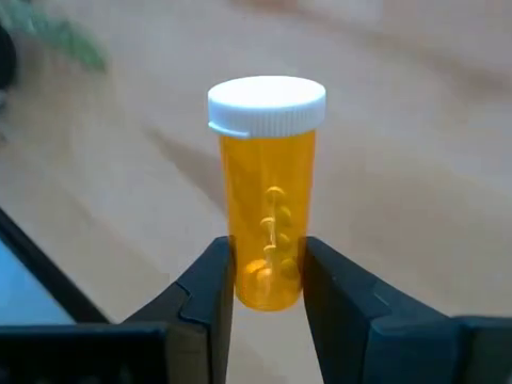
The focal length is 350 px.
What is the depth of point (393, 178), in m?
0.161
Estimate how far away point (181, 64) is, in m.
0.213
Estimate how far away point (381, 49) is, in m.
0.165
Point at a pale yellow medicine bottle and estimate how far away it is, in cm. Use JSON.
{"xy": [266, 108], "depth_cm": 7.8}
